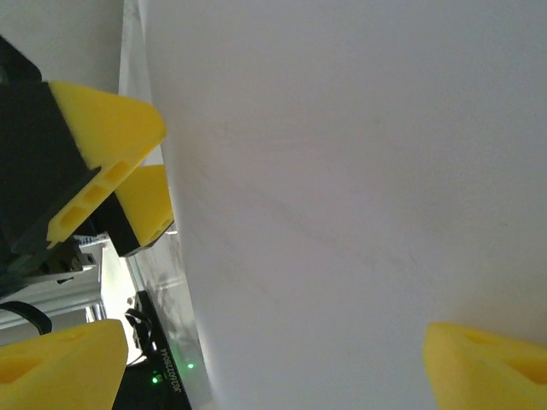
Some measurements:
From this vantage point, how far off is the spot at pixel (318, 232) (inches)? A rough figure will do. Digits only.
5
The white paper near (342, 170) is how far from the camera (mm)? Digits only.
121
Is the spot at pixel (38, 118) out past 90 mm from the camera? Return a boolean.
True
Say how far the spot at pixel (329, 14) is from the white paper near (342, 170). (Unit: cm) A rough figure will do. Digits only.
6
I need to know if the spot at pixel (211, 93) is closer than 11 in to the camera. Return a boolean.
True
